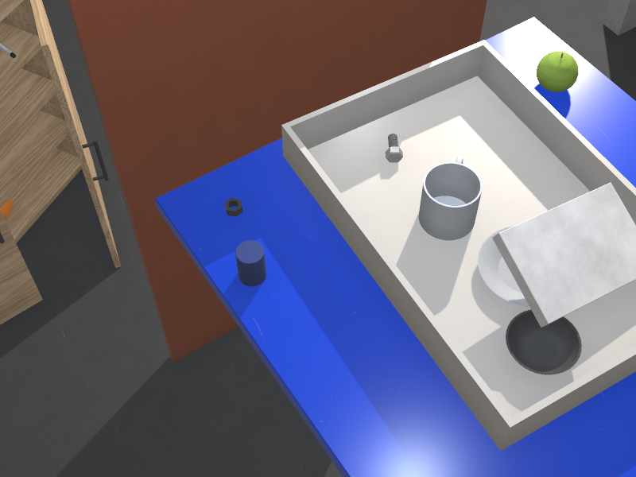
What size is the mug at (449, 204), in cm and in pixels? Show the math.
True size ≈ 12.4 cm
Edge pixels: (445, 239), (456, 159)
Apparent size = √((456 − 445)² + (239 − 159)²) = 81 px
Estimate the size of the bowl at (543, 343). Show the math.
True size ≈ 10.4 cm
Edge pixels: (506, 335), (580, 351)
Apparent size = √((580 − 506)² + (351 − 335)²) = 76 px
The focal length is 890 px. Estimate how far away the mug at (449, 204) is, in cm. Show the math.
Depth = focal length × true size ÷ apparent size = 890 × 12.4 ÷ 81 = 136.2 cm
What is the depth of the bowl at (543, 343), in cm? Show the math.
Depth = focal length × true size ÷ apparent size = 890 × 10.4 ÷ 76 = 121.8 cm
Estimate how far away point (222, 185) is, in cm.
145.1
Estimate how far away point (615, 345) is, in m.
1.27
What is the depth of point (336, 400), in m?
1.23
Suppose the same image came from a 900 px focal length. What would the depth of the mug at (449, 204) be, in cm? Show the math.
Depth = focal length × true size ÷ apparent size = 900 × 12.4 ÷ 81 = 137.8 cm
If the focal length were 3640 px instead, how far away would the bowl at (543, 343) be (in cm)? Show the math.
Depth = focal length × true size ÷ apparent size = 3640 × 10.4 ÷ 76 = 498.1 cm
